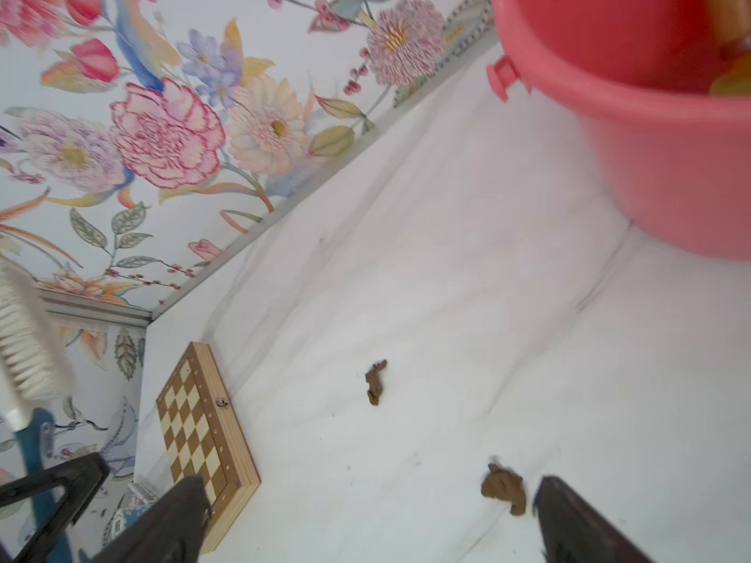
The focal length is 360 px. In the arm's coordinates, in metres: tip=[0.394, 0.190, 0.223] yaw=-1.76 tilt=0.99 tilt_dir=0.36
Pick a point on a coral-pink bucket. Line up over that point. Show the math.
Coral-pink bucket: at (743, 178)
Going straight down, the gripper lands at: (554, 457)
Error right in the image ~ 0.105 m
Error up in the image ~ 0.102 m
Image right, in the arm's axes = (cos(yaw), sin(yaw)) = (cos(-1.76), sin(-1.76)) = (-0.188, -0.982)
Image up, in the arm's axes = (-sin(yaw), cos(yaw)) = (0.982, -0.188)
Move = error right * image right + error up * image up = 0.105 * (-0.188, -0.982) + 0.102 * (0.982, -0.188) = (0.080, -0.122) m
Goal = tip + move = (0.394, 0.190) + (0.080, -0.122) = (0.474, 0.068) m
Length of the move = sqrt(0.080**2 + (-0.122)**2) = 0.146 m
Already lined up (within 0.02 m)? 0.146 >= 0.02, so no
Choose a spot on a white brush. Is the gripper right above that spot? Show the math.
White brush: at (0, 311)
Going straight down, the gripper lands at: (554, 457)
Error right in the image ~ -0.215 m
Error up in the image ~ 0.072 m
Image right, in the arm's axes = (cos(yaw), sin(yaw)) = (cos(-1.76), sin(-1.76)) = (-0.188, -0.982)
Image up, in the arm's axes = (-sin(yaw), cos(yaw)) = (0.982, -0.188)
Move = error right * image right + error up * image up = -0.215 * (-0.188, -0.982) + 0.072 * (0.982, -0.188) = (0.111, 0.198) m
Goal = tip + move = (0.394, 0.190) + (0.111, 0.198) = (0.505, 0.388) m
Length of the move = sqrt(0.111**2 + 0.198**2) = 0.227 m
Lined up (within 0.02 m)? 0.227 >= 0.02, so no
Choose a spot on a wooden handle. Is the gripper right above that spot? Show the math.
Wooden handle: at (739, 24)
Going straight down, the gripper lands at: (554, 457)
Error right in the image ~ 0.132 m
Error up in the image ~ 0.202 m
Image right, in the arm's axes = (cos(yaw), sin(yaw)) = (cos(-1.76), sin(-1.76)) = (-0.188, -0.982)
Image up, in the arm's axes = (-sin(yaw), cos(yaw)) = (0.982, -0.188)
Move = error right * image right + error up * image up = 0.132 * (-0.188, -0.982) + 0.202 * (0.982, -0.188) = (0.174, -0.168) m
Goal = tip + move = (0.394, 0.190) + (0.174, -0.168) = (0.568, 0.022) m
Length of the move = sqrt(0.174**2 + (-0.168)**2) = 0.242 m
Lined up (within 0.02 m)? 0.242 >= 0.02, so no
